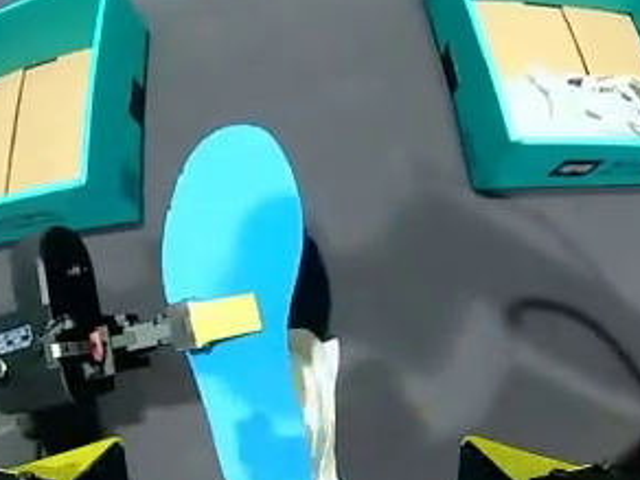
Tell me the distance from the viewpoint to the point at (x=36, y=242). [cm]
Somewhere near 24.2cm.
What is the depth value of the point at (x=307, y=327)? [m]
0.502m from the camera.
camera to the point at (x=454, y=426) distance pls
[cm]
47.0cm or so.
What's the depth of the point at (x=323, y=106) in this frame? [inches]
Around 22.0in.
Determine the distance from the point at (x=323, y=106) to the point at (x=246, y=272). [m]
Around 0.344m.
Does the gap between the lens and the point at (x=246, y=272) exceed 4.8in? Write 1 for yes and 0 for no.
1
